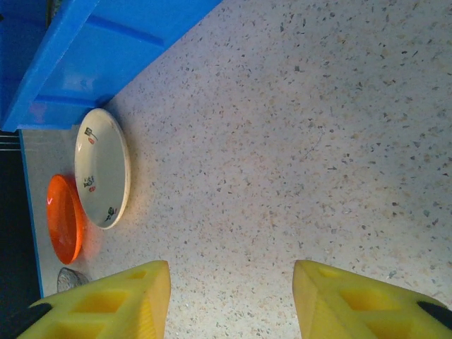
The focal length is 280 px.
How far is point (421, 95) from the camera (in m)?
0.135
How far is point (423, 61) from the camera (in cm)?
13.3
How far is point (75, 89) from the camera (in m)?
0.298
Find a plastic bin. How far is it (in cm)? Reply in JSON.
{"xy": [61, 70], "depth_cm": 25.4}
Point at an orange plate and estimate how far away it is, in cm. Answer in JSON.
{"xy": [65, 212], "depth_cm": 48.0}
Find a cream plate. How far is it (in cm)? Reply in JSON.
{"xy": [102, 159], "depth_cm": 37.5}
